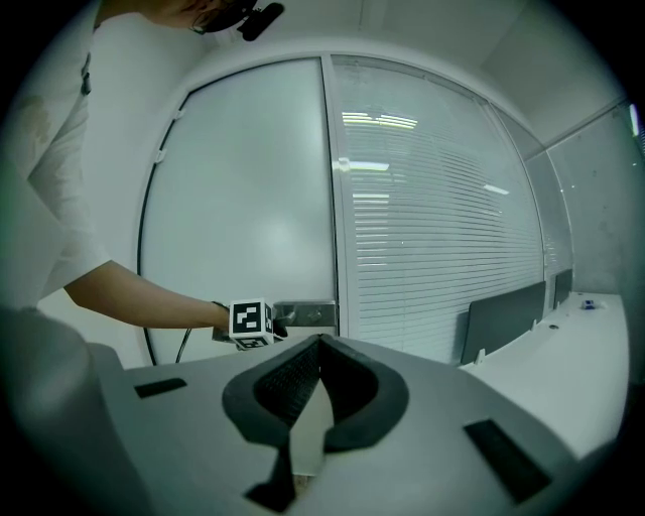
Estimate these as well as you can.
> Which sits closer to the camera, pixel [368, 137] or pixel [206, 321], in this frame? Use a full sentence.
From the camera's viewpoint, the closer of pixel [368, 137] and pixel [206, 321] is pixel [206, 321].
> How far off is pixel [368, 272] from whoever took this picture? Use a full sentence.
The z-distance from the camera to pixel [368, 272] is 16.7 in.
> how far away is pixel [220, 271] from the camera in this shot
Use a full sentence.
The estimated depth of pixel [220, 271] from the camera is 17.6 in.
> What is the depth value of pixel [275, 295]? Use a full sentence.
Pixel [275, 295] lies at roughly 17.3 in from the camera.
